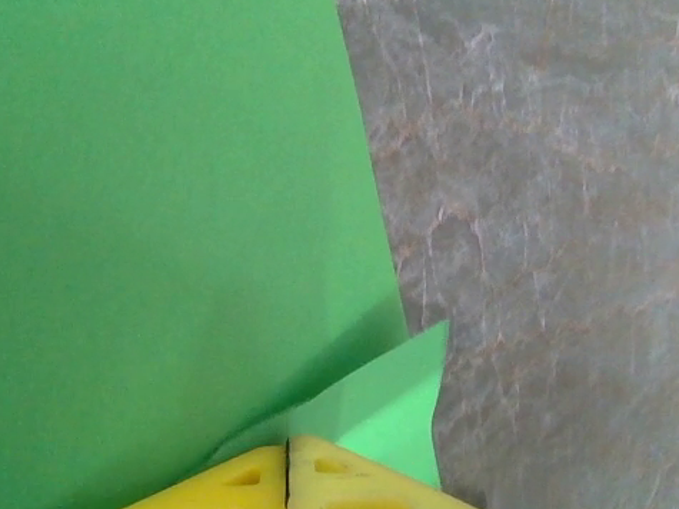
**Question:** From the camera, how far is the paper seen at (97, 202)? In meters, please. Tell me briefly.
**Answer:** Somewhere near 0.073 m.

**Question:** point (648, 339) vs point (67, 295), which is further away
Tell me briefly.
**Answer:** I'd go with point (648, 339).

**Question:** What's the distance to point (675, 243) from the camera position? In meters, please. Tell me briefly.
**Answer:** It's about 0.275 m away.

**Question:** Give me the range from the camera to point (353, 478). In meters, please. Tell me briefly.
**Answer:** Close to 0.076 m.

